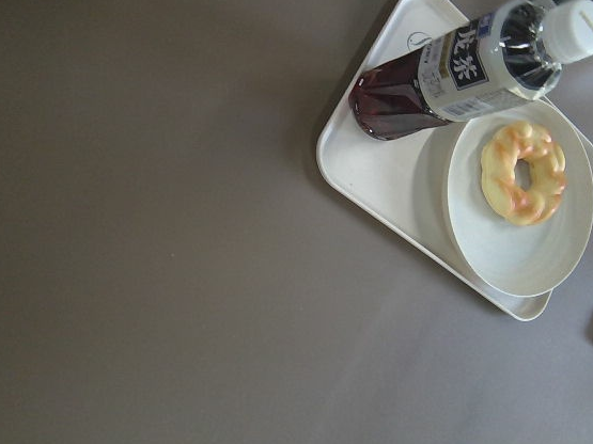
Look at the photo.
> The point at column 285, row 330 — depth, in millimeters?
422 mm.
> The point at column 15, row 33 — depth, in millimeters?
346 mm.
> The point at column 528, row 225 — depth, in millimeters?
529 mm.
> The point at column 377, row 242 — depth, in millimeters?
456 mm.
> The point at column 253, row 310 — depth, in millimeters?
411 mm.
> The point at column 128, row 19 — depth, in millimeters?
373 mm.
